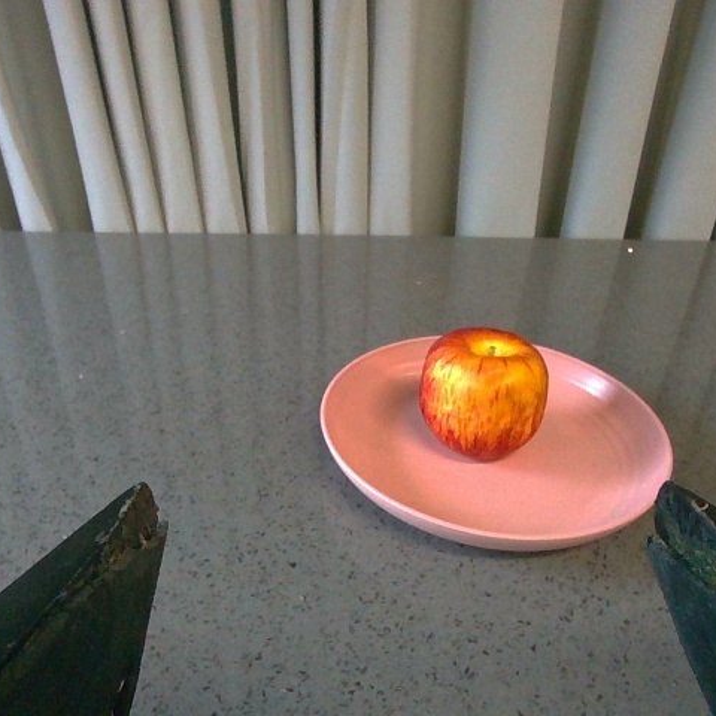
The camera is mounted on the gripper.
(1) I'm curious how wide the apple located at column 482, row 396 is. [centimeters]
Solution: ~6.8 centimeters
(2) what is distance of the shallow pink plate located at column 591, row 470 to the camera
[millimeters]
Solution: ~332 millimeters
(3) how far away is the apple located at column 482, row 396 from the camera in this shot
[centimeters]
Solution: ~30.9 centimeters
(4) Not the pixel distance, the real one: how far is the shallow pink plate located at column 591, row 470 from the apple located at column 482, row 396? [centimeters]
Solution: ~8.2 centimeters
